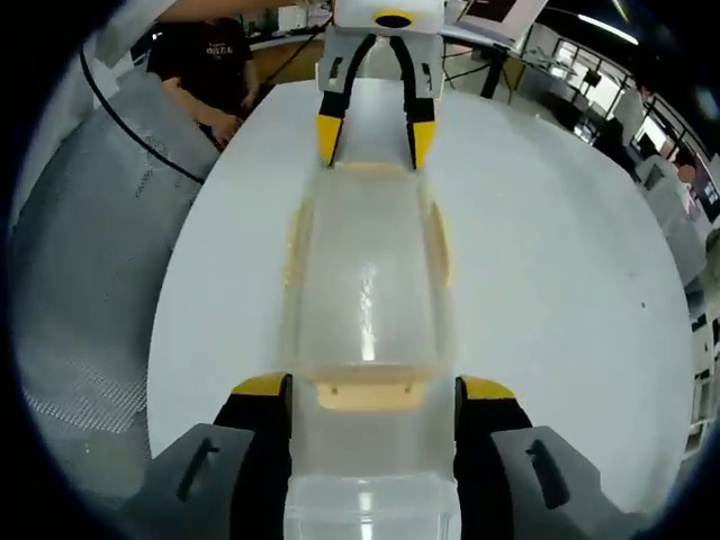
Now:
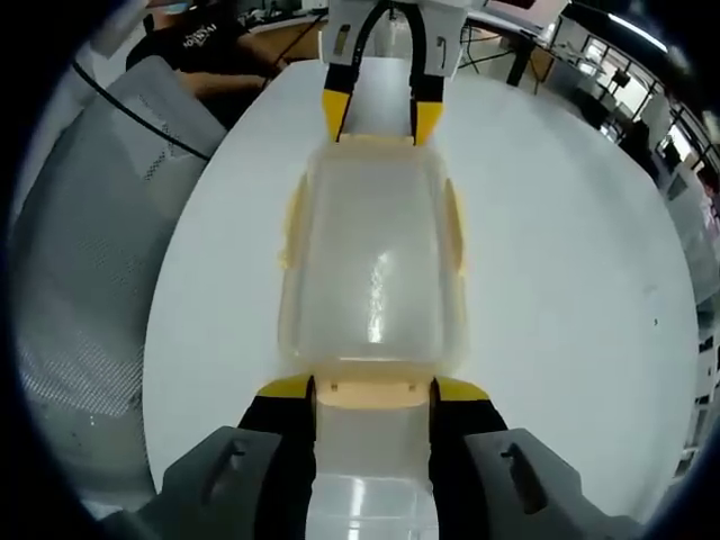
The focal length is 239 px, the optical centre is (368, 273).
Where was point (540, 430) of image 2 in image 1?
[545, 416]
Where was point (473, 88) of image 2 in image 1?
[452, 104]
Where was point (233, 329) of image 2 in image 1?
[241, 343]
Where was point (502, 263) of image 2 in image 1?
[492, 266]
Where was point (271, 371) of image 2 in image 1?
hidden
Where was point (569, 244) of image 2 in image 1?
[553, 244]
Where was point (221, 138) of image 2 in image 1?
[213, 158]
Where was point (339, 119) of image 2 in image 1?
[332, 144]
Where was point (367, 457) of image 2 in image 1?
[385, 458]
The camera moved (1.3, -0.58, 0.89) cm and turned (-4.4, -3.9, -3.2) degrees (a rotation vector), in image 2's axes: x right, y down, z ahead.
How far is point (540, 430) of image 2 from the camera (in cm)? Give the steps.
Match in image 1: (545, 416)
Lens distortion: too large to triangulate
Estimated depth ≈ 11.0 cm
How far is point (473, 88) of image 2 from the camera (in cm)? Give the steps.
Match in image 1: (452, 104)
Lens distortion: too large to triangulate
Estimated depth ≈ 28.1 cm
